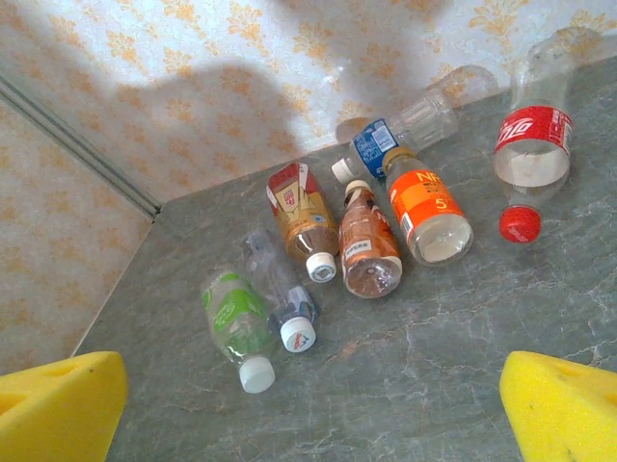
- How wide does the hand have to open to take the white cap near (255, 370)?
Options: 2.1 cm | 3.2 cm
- 3.2 cm
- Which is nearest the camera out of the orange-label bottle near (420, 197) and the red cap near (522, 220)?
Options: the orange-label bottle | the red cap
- the red cap
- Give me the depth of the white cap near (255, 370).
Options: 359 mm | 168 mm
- 359 mm
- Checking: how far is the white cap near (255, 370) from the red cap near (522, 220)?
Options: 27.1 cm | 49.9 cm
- 27.1 cm
